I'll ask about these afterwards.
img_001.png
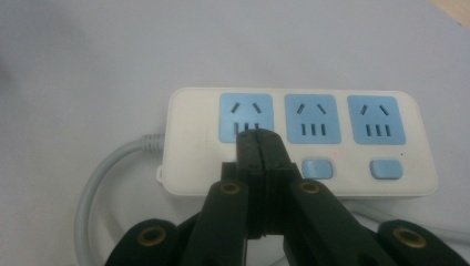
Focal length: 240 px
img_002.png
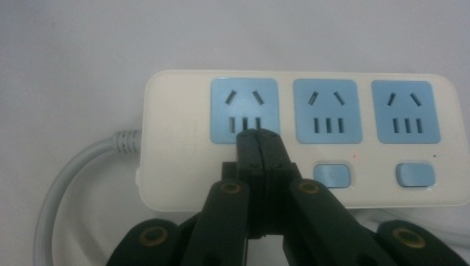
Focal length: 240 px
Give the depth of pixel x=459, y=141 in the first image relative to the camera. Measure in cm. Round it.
18 centimeters
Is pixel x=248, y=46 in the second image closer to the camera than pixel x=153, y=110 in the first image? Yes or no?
Yes
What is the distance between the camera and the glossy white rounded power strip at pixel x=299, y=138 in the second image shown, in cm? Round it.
12 centimeters
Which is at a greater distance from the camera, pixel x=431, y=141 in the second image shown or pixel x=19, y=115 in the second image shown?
Pixel x=19, y=115 in the second image shown
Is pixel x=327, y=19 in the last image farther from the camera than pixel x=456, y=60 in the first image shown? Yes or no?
No
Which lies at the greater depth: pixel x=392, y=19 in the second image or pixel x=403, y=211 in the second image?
Pixel x=392, y=19 in the second image
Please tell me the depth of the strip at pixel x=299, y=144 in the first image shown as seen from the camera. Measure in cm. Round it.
15 centimeters
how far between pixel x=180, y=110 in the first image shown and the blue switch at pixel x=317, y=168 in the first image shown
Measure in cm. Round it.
9 centimeters
